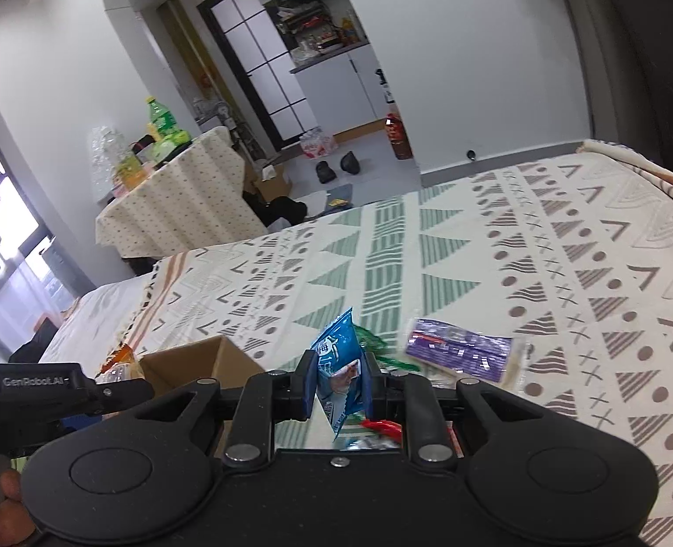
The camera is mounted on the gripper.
Tell me the distance from the viewpoint to the purple packet @ column 460, row 348. Give it in centimetres. Round it.
28
depth of the blue packet @ column 338, row 363
Give it in centimetres. Round it.
14
How much more distant from the viewpoint is point column 137, row 130 than point column 572, row 115? Give it in centimetres. Round it.
42
How far away does point column 375, row 434 sit from the point where this was shot? Give it in centimetres. Round it.
27
what's the gap in depth from point column 612, row 353 to point column 460, row 54
Give it in centimetres. Round it.
90
Is point column 261, row 142 nearer the camera than point column 284, row 44 is?
No
